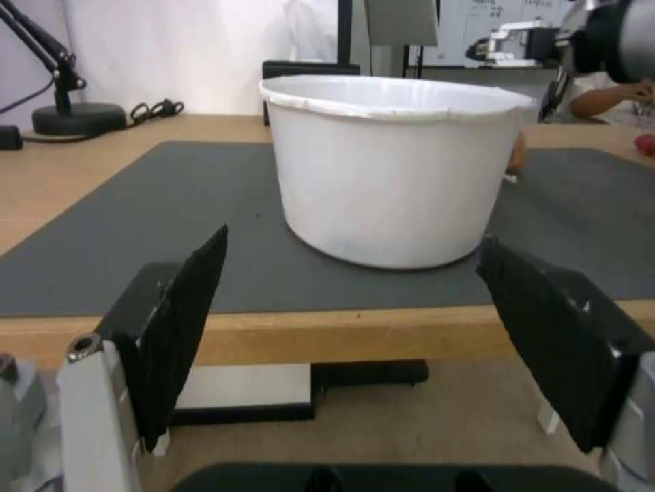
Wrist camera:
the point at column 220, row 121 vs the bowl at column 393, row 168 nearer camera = the bowl at column 393, row 168
